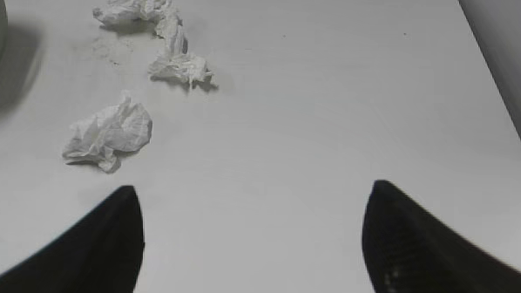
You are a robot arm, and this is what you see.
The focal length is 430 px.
distance from fingertips to the separate wad at x=108, y=132, in cm? Answer in JSON.
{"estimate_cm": 26.1}

The long strung-out wad at x=171, y=30, relative to the gripper: left side or right side? Answer in JSON.
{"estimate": "left"}

What's the along-axis gap between the gripper tips and the long strung-out wad at x=171, y=30, in cm? Answer in JSON.
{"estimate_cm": 35.6}

